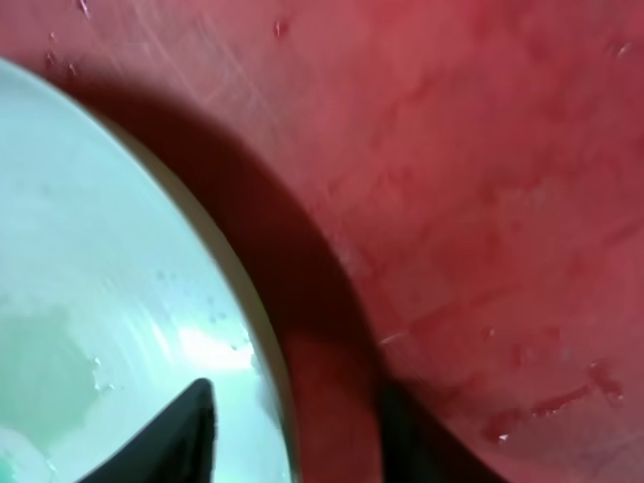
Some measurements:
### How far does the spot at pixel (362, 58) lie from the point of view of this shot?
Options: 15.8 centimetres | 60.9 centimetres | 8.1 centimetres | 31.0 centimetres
8.1 centimetres

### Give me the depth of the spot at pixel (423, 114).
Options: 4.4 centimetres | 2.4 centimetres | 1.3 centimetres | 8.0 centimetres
8.0 centimetres

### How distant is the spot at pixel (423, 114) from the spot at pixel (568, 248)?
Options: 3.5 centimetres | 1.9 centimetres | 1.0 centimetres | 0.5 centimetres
3.5 centimetres

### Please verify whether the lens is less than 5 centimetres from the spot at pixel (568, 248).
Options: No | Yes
No

